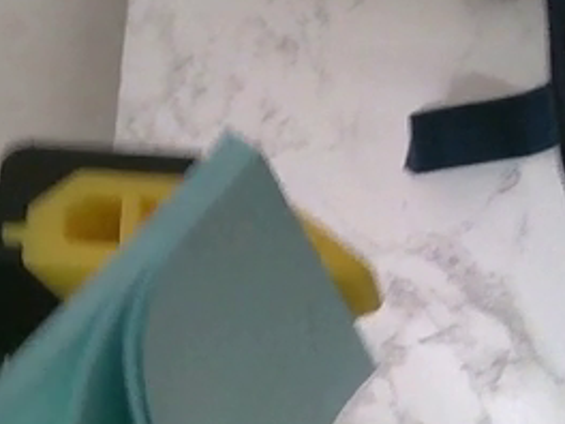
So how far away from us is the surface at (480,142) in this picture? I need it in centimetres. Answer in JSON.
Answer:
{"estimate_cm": 31.4}
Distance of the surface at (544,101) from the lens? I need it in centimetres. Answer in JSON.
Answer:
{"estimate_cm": 29.7}
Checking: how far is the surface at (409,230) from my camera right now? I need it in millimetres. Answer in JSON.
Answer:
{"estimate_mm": 377}
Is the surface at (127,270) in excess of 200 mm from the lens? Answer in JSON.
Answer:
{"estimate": false}
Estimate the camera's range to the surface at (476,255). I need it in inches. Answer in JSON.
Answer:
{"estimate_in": 13.4}
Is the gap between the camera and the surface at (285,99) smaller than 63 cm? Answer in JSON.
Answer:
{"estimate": true}
